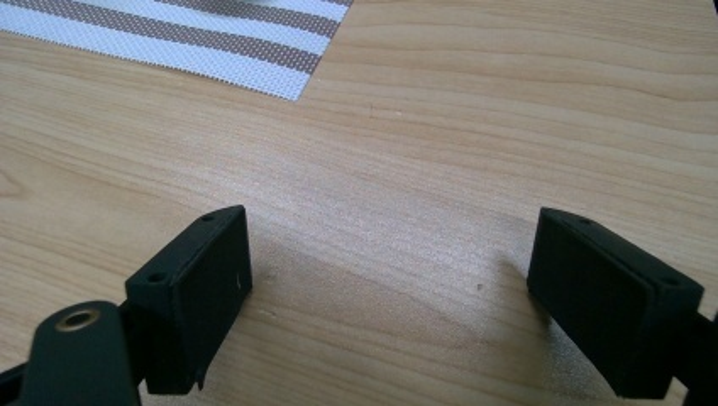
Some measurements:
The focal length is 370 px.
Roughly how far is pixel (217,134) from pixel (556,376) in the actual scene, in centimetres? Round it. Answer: ~12 centimetres
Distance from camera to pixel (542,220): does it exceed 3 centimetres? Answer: Yes
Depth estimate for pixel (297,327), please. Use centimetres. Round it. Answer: ~10 centimetres
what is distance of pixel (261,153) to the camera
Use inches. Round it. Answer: ~5 inches
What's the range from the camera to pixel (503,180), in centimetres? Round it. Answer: ~12 centimetres
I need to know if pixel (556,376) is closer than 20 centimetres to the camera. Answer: Yes
